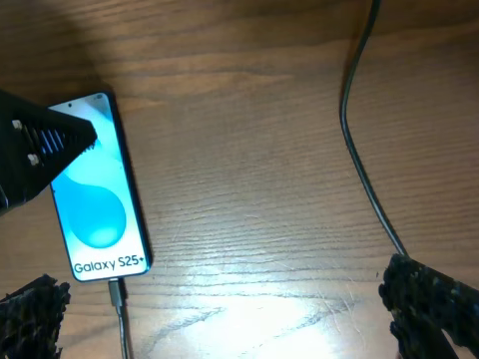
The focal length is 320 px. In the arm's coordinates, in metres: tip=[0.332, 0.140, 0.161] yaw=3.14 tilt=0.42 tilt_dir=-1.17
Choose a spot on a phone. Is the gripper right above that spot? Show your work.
Phone: at (105, 233)
Going straight down, the gripper lands at: (246, 211)
Gap right in the image ≈ -0.120 m
Gap up in the image ≈ -0.021 m
Image right, in the arm's axes = (cos(yaw), sin(yaw)) = (cos(3.14), sin(3.14)) = (-1.000, 0.002)
Image up, in the arm's axes = (-sin(yaw), cos(yaw)) = (-0.002, -1.000)
Move = gap right × image right + gap up × image up = -0.120 × (-1.000, 0.002) + (-0.021) × (-0.002, -1.000) = (0.120, 0.021) m
Goal = tip + move = (0.332, 0.140) + (0.120, 0.021) = (0.452, 0.161) m
Distance to move = √(0.120² + 0.021²) = 0.122 m
Lined up (within 0.02 m)? 0.122 ≥ 0.02, so no
